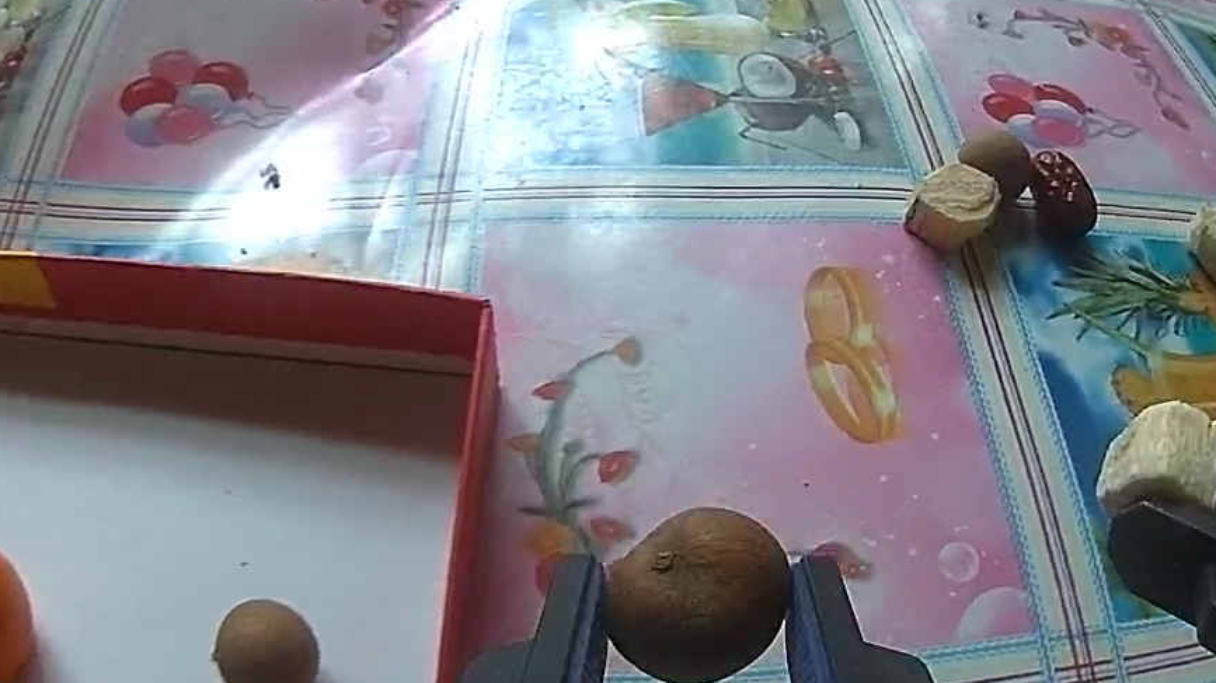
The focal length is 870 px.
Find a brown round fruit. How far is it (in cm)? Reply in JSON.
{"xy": [699, 596], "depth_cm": 11.1}
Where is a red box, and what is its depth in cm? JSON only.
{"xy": [478, 445], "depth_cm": 17.4}
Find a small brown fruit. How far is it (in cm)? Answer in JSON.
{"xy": [265, 650], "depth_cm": 14.0}
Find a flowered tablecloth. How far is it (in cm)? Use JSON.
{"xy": [703, 334], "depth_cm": 21.8}
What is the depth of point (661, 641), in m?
0.112
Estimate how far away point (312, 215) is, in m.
0.232
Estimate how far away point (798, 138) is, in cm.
26.1
